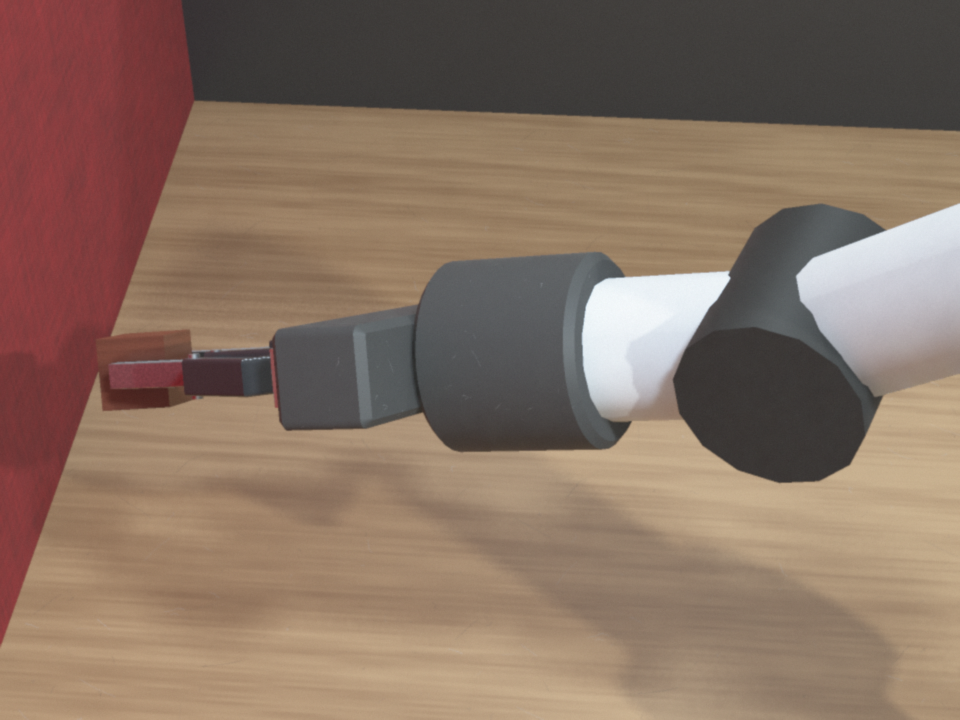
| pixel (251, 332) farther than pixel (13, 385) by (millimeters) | 162 |
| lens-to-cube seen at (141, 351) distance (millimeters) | 760 |
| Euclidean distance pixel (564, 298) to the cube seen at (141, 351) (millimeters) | 190 |
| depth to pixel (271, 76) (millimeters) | 1185 |
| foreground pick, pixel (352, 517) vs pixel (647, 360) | pixel (647, 360) |
